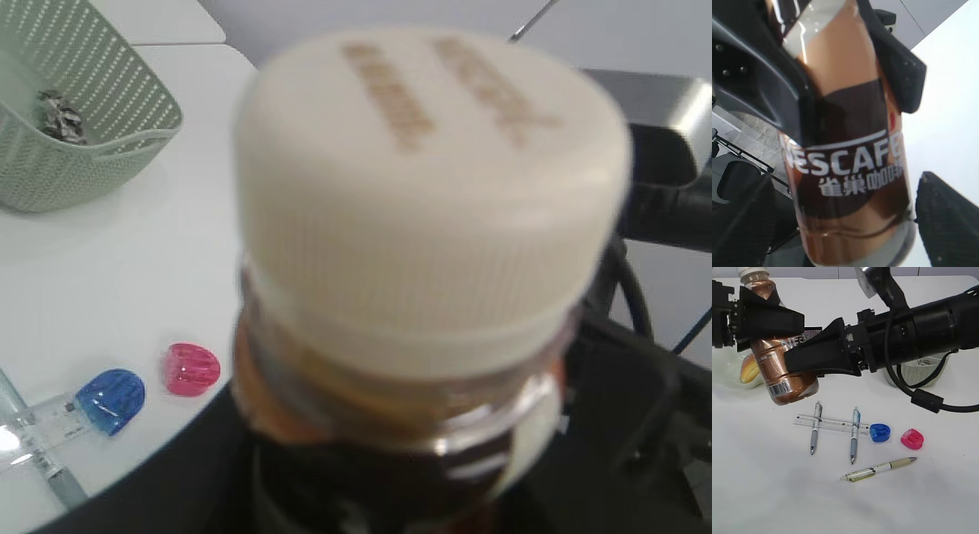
- From the camera, how far is the point at [188, 478]? I need it in mm. No need to be exact.
= 73
- Where along the depth axis is the point at [87, 361], counting from the camera? I need it in mm. No need to be exact.
= 378
- depth of the point at [691, 17]
I need it in mm. No need to be exact.
= 610
- dist the point at [87, 361] to the point at [20, 351]? I need it in mm. No need to be exact.
= 41
